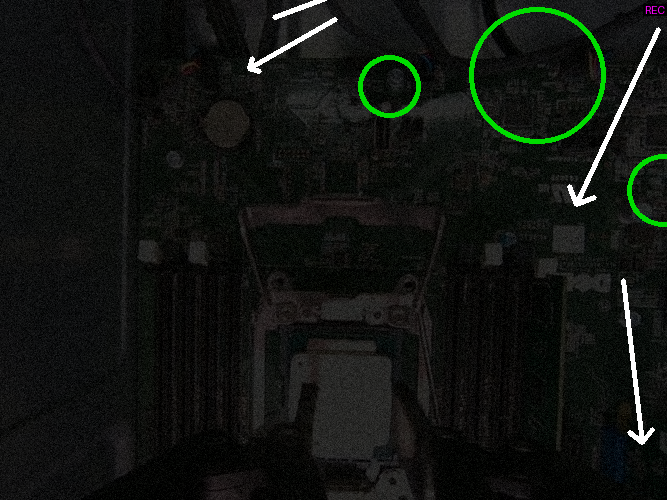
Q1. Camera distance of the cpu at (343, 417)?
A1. about 0.173 m

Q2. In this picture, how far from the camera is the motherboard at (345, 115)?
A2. about 0.178 m

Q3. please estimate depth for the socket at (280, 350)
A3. about 0.180 m

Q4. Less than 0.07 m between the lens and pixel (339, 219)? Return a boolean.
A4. false

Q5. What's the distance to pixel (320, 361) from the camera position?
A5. about 0.172 m

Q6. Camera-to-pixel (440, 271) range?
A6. about 0.176 m

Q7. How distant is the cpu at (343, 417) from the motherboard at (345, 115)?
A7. about 0.129 m

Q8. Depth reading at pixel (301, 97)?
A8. about 0.179 m

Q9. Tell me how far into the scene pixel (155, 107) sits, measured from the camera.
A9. about 0.176 m

